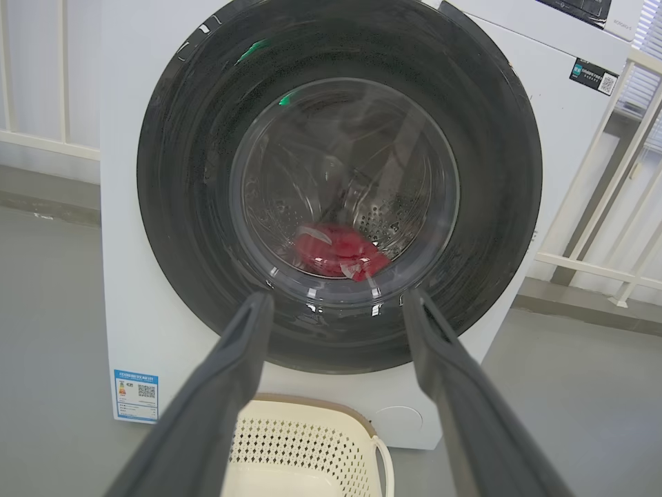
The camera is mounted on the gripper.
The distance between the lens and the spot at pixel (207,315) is 437 millimeters.
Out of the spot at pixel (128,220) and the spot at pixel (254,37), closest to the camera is the spot at pixel (254,37).
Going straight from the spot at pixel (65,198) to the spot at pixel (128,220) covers 728 millimeters.
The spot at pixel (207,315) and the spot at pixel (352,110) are 313 millimeters apart.
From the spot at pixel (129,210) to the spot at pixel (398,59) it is 354 millimeters.
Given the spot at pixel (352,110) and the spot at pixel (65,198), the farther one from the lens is the spot at pixel (65,198).
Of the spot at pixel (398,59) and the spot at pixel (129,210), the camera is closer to the spot at pixel (398,59).
